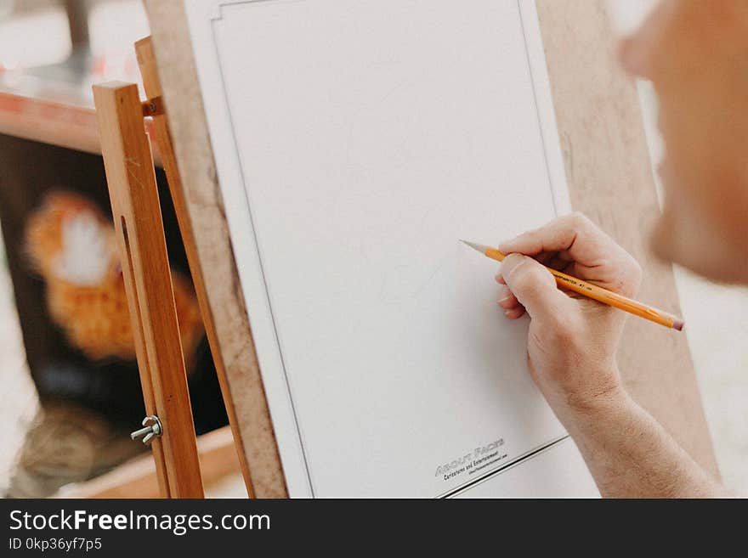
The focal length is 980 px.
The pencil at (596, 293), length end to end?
17.0 cm.

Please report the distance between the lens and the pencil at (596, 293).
70.5 cm.

